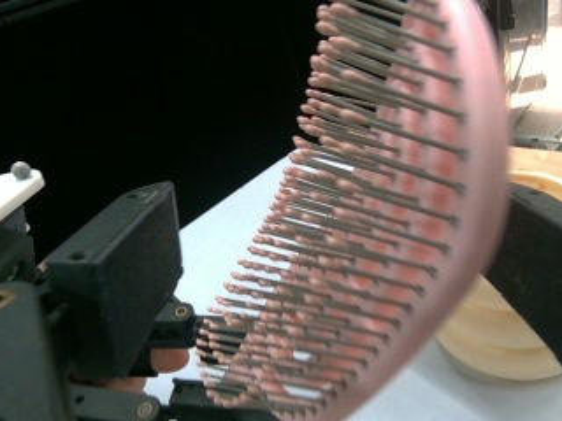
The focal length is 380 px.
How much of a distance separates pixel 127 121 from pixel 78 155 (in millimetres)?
159

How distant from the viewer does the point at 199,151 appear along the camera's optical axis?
4.042 feet

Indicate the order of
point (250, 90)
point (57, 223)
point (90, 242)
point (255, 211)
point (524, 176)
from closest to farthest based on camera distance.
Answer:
1. point (90, 242)
2. point (524, 176)
3. point (255, 211)
4. point (57, 223)
5. point (250, 90)

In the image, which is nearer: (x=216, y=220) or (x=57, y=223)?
(x=216, y=220)

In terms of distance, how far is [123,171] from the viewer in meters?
1.140

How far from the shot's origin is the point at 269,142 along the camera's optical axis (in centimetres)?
134.5

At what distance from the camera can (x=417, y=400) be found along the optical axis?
241 millimetres

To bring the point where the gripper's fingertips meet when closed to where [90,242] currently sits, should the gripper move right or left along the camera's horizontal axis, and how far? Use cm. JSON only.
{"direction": "left", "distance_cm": 4.9}

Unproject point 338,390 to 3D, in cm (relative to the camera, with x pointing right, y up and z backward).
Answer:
(1.3, -4.0, -8.4)

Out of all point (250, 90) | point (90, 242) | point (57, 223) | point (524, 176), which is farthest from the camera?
point (250, 90)

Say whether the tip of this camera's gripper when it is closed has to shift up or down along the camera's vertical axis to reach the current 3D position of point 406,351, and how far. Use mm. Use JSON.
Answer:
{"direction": "down", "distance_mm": 21}

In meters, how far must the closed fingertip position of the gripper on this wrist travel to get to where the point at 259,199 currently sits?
0.423

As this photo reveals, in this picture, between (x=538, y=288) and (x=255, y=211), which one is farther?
(x=255, y=211)

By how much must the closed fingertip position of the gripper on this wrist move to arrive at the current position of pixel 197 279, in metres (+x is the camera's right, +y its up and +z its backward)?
(-0.107, -0.070, -0.317)

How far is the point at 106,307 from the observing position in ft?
0.221

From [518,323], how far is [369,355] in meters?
0.164

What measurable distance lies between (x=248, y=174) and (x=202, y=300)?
97.3 cm

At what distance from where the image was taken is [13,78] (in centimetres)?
94.4

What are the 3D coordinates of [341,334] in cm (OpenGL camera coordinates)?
(1.3, -2.6, -8.0)

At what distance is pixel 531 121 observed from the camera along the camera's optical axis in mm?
1762

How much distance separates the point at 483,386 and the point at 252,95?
3.792ft

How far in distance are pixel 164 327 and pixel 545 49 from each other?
3046mm

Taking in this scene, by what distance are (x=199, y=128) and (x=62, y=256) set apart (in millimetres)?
1192

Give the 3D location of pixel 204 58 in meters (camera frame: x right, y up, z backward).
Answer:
(-0.226, 0.452, -1.146)

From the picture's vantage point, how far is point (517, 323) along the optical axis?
0.644 feet

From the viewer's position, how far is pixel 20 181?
0.444 ft

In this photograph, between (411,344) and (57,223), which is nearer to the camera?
(411,344)
